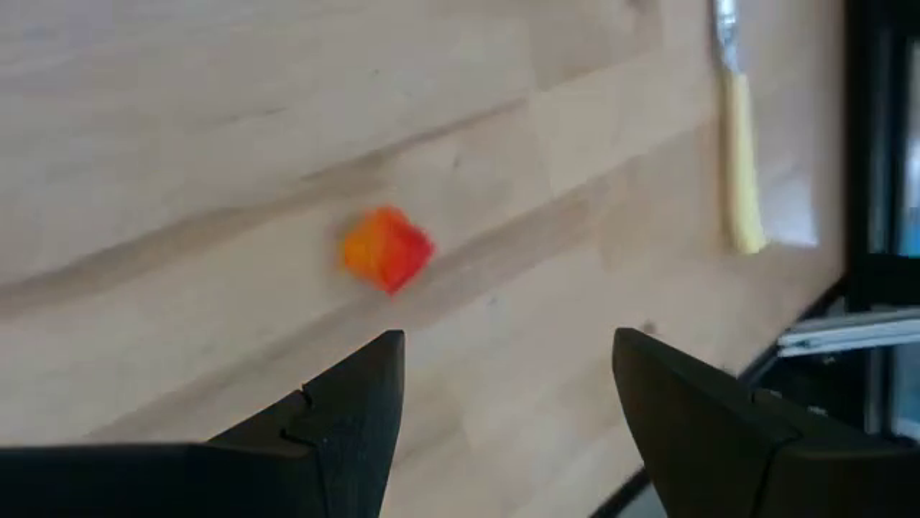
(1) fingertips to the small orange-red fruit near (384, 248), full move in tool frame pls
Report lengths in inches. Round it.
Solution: 1 left, 0 up, 2 forward
